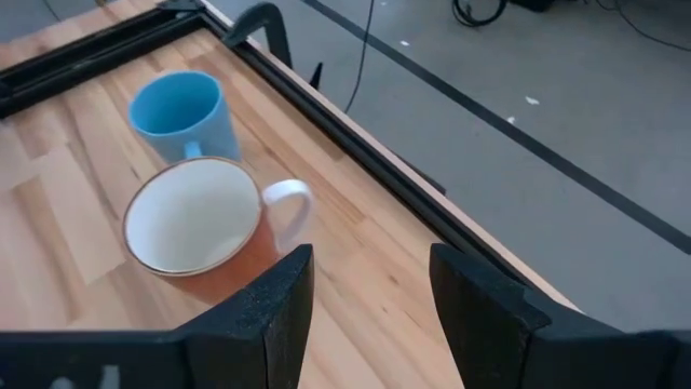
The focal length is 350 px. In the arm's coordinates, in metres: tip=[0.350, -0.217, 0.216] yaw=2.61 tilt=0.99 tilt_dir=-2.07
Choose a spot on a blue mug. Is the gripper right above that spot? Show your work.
Blue mug: at (178, 107)
Going straight down, the gripper lands at: (372, 375)
Error right in the picture ~ -0.199 m
Error up in the picture ~ 0.248 m
Picture right, in the arm's axes = (cos(yaw), sin(yaw)) = (cos(2.61), sin(2.61)) = (-0.862, 0.507)
Picture up, in the arm's axes = (-sin(yaw), cos(yaw)) = (-0.507, -0.862)
Move = error right * picture right + error up * picture up = -0.199 * (-0.862, 0.507) + 0.248 * (-0.507, -0.862) = (0.046, -0.315) m
New position = tip + move = (0.350, -0.217) + (0.046, -0.315) = (0.396, -0.532) m
Length of the move = sqrt(0.046**2 + (-0.315)**2) = 0.318 m
Lined up (within 0.02 m)? 0.318 >= 0.02, so no
